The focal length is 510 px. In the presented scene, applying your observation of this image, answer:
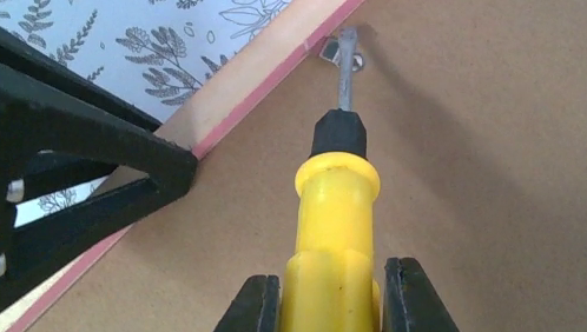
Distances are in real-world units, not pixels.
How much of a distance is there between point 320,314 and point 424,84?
108 mm

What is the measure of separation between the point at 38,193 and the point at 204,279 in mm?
59

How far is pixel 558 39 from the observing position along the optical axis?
0.513 ft

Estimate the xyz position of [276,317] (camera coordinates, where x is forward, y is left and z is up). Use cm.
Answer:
(7.6, 0.2, -2.2)

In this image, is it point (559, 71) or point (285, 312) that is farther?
point (559, 71)

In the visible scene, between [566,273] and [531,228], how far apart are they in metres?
0.015

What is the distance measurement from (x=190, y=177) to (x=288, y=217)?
35mm

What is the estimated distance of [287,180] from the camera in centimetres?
16.8

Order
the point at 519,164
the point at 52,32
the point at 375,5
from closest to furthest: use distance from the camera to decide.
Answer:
the point at 519,164 → the point at 375,5 → the point at 52,32

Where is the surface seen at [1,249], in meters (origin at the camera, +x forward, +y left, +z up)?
(0.117, 0.067, -0.019)

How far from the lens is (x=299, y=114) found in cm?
17.2

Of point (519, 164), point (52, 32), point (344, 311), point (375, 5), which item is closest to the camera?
point (344, 311)

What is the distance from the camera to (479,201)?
0.153m

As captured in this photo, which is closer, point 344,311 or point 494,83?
point 344,311

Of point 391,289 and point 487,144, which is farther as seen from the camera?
point 487,144

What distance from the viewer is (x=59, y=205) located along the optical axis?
0.193m

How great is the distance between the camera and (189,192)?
176 millimetres

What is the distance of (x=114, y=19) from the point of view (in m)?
0.211

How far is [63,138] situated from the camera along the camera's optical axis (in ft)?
0.386

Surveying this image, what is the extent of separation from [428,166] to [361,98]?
0.032 metres

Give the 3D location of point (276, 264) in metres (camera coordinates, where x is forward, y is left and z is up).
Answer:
(0.163, 0.005, -0.031)

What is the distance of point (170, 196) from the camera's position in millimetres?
165

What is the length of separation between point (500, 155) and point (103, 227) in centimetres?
12.0
